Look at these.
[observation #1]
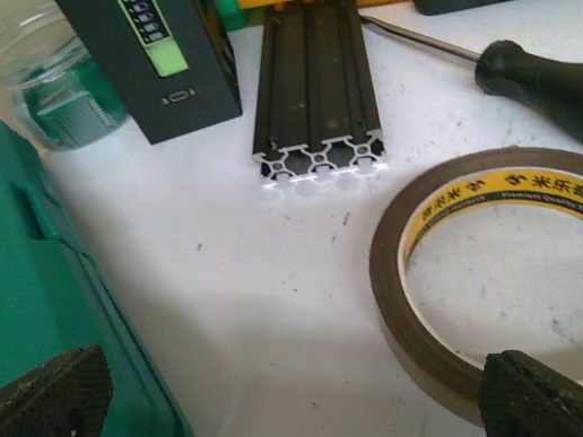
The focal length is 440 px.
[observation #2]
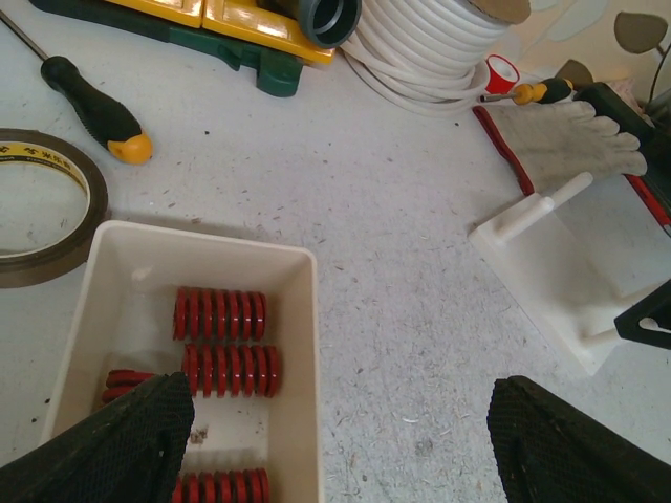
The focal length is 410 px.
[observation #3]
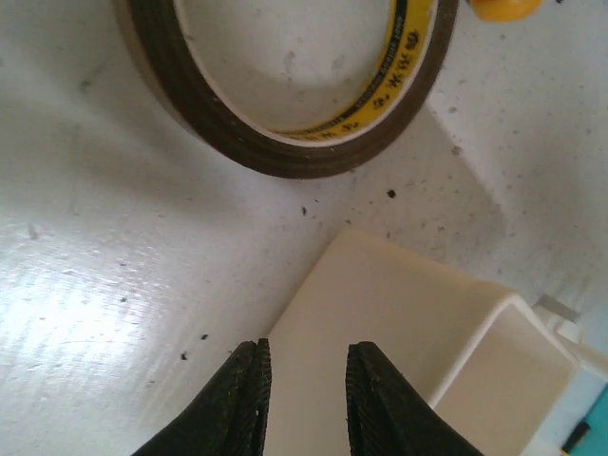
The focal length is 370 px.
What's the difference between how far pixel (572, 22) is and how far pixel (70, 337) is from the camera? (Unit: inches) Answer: 3.0 inches
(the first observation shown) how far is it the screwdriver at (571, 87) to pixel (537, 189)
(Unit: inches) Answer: 1.9 inches
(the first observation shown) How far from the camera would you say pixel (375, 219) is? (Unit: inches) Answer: 7.3 inches
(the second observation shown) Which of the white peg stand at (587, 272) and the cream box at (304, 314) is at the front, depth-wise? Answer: the cream box
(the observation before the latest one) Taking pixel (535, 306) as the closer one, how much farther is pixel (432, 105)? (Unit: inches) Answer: 3.2 inches
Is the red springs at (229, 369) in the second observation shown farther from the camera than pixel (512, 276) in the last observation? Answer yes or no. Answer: no
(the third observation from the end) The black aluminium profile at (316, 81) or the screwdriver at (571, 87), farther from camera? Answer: the black aluminium profile
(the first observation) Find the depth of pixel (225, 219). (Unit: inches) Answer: 8.2 inches
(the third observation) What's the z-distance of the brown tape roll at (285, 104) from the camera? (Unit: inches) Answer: 4.7 inches
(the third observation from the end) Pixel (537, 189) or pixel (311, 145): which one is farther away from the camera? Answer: pixel (311, 145)
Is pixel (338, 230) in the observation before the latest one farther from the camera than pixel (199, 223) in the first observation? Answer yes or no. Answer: yes
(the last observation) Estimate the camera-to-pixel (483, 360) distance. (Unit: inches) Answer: 6.7 inches
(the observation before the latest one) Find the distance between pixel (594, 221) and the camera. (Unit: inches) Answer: 19.0 inches
